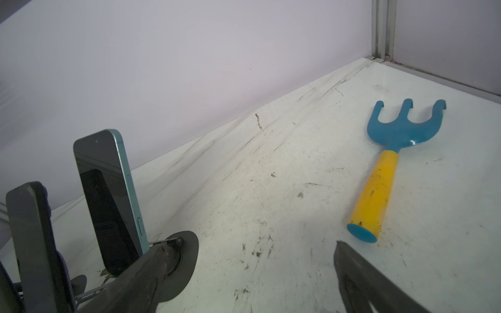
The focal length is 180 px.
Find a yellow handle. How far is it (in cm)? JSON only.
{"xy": [368, 216], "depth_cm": 16.3}
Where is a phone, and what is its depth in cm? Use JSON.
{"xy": [100, 149], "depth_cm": 17.7}
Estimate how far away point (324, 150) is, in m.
0.270
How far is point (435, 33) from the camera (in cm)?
31.7
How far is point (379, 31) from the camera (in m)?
0.400
